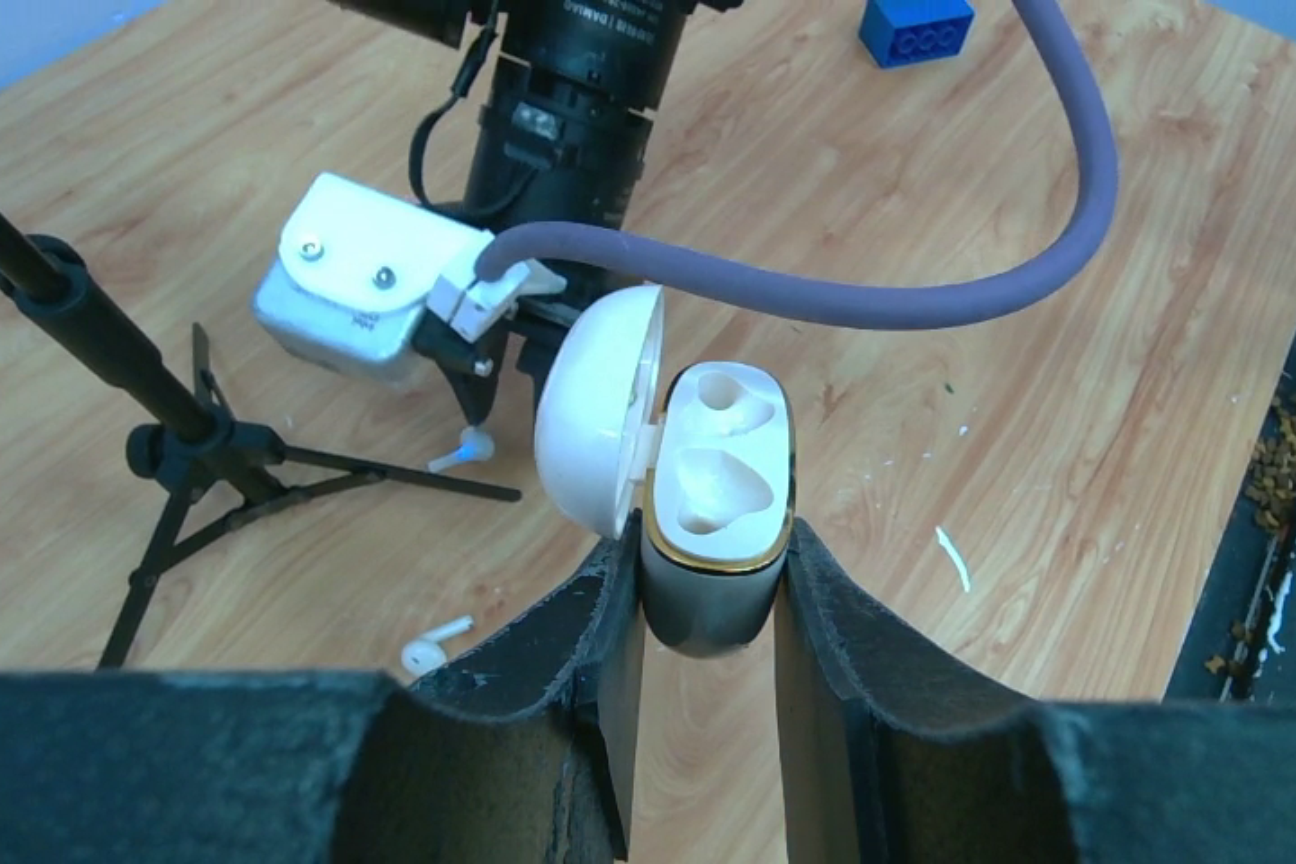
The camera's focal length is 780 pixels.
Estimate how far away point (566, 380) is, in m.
0.108
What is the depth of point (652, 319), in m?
0.122
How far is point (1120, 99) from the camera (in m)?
0.548
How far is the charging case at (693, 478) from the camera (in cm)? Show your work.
Actual size ≈ 4.8 cm
Opposite edges: (575, 325), (776, 585)
Size in pixels = √((776 − 575)² + (585 − 325)²) = 329 px
Distance = focal length × actual size / size in pixels = 780 × 4.8 / 329 = 11.4 cm
